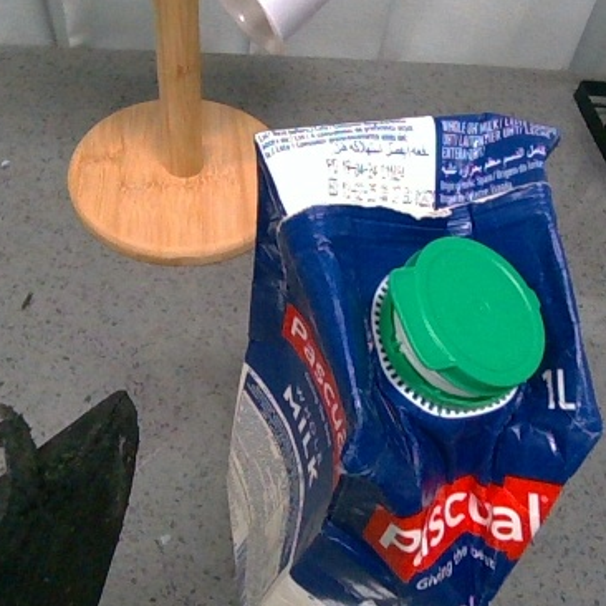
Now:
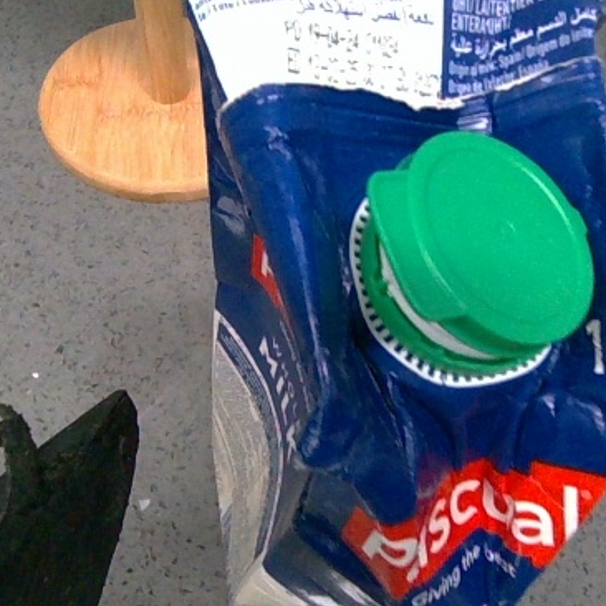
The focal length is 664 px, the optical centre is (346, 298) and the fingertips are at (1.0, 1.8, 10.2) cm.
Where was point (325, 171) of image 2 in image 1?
[355, 264]
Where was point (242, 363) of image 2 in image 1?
[266, 408]
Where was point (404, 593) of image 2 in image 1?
[411, 577]
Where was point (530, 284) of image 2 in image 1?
[500, 343]
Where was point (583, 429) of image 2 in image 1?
[541, 450]
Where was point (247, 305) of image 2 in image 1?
[275, 359]
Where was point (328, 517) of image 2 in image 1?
[353, 519]
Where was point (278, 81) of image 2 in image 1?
[324, 203]
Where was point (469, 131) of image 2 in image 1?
[456, 234]
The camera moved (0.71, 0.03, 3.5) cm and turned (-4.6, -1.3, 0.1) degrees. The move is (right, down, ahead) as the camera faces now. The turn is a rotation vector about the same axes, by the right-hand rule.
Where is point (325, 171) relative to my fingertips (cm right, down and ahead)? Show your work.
In image 1: (355, 264)
Lens distortion: small
With the camera's turn undone = (355, 264) rotated by (4.6, 1.3, -0.1) degrees = (370, 210)
Parallax in x = 370 − 325 = 45 px
Pixels from centre = 370 − 346 = 24 px
Depth = (focal length × move right − pixels from centre × move ahead) / parallax = (664 × 0.71 − 24 × 3.5) / 45 = (471.44 − 84) / 45 = 387.44 / 45 = 8.6 cm
Right of the camera = (x − centre x) × depth / focal length = (325 − 346) × 8.6 / 664 = -0.3 cm
Down from the camera = (y − centre y) × depth / focal length = (171 − 298) × 8.6 / 664 = -1.6 cm
Offset = (right, down, depth) − fingertips = (-0.3, -1.6, 8.6) − (1.0, 1.8, 10.2) = (-1.3, -3.4, -1.6) cm
Would closing now pinch that exact spot? no
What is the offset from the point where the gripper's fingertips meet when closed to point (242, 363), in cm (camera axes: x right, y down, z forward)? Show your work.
In image 1: (266, 408)
Lens distortion: small
With the camera's turn undone = (266, 408) rotated by (4.6, 1.3, -0.1) degrees = (282, 354)
Parallax in x = 282 − 242 = 40 px
Pixels from centre = 282 − 346 = -64 px
Depth = (focal length × move right − pixels from centre × move ahead) / parallax = (664 × 0.71 − (-64) × 3.5) / 40 = (471.44 − (-224)) / 40 = 695.44 / 40 = 17.4 cm
Right of the camera = (x − centre x) × depth / focal length = (242 − 346) × 17.4 / 664 = -2.7 cm
Down from the camera = (y − centre y) × depth / focal length = (363 − 298) × 17.4 / 664 = 1.7 cm
Offset = (right, down, depth) − fingertips = (-2.7, 1.7, 17.4) − (1.0, 1.8, 10.2) = (-3.7, -0.1, 7.2) cm
Would closing now pinch that exact spot? no
